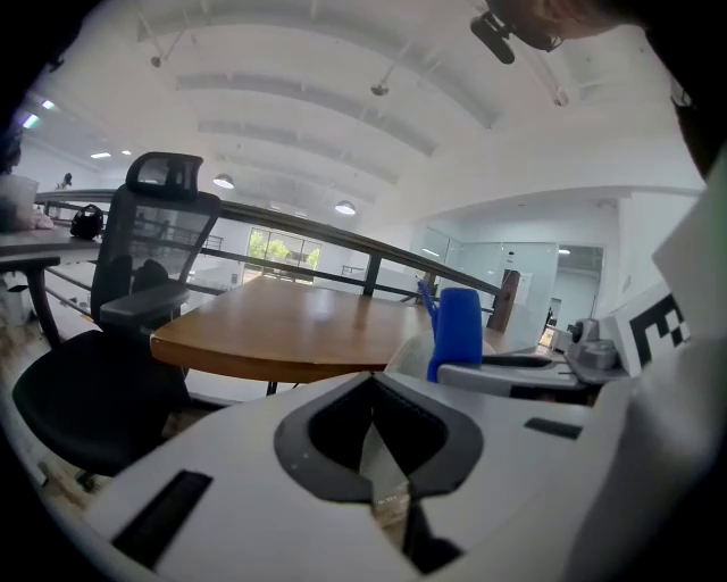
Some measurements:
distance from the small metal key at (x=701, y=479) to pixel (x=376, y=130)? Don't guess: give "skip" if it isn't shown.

skip

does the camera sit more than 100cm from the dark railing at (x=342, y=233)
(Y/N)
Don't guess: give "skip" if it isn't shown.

N

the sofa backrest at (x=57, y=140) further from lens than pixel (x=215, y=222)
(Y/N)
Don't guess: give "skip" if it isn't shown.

skip

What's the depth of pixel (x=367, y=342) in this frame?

26.3cm

